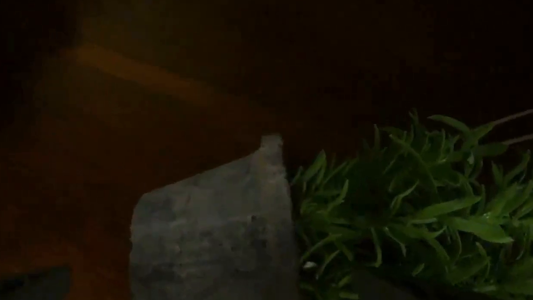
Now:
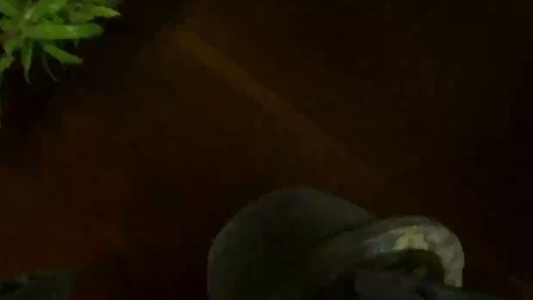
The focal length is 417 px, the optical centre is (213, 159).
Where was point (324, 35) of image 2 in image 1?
[202, 10]
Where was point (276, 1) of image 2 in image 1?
out of view
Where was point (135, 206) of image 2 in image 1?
[33, 235]
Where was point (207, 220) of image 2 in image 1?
[111, 231]
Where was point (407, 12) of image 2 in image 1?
out of view
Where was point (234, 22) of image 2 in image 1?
[119, 23]
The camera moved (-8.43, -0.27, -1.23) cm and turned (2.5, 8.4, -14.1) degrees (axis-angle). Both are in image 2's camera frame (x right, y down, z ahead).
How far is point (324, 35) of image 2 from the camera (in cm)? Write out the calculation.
Same point in image 1: (202, 10)
Lens distortion: small
With the camera's turn undone = (202, 10) rotated by (-2.5, -8.4, 14.1) degrees = (176, 23)
Disparity in x = 176 − 324 = -148 px
Pixels from centre = 176 − 213 = -37 px
Depth = (focal length × move right − pixels from centre × move ahead) / disparity = (417 × (-8.43) − (-37) × (-1.23)) / (-148) = (-3515.31 − 45.51) / (-148) = -3560.82 / (-148) = 24.1 cm
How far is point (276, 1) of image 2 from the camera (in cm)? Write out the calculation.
Same point in image 1: out of view, so can't triangulate
Depth by eye ≈ 23.4 cm
